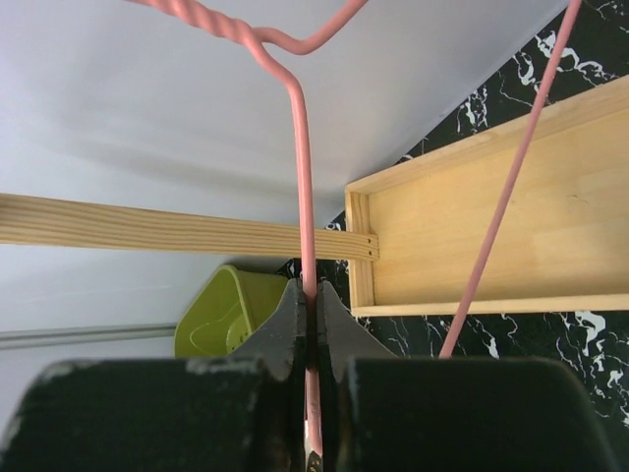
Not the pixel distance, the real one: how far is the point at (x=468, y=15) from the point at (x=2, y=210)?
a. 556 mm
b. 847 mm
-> a.
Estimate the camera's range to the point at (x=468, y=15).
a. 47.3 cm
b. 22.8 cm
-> a.
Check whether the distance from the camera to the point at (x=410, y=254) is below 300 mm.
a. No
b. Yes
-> a.
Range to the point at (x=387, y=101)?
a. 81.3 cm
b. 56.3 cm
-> b.
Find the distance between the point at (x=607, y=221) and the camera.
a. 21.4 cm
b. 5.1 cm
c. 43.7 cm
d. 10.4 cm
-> c.
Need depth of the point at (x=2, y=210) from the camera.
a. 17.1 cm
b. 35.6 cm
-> b.
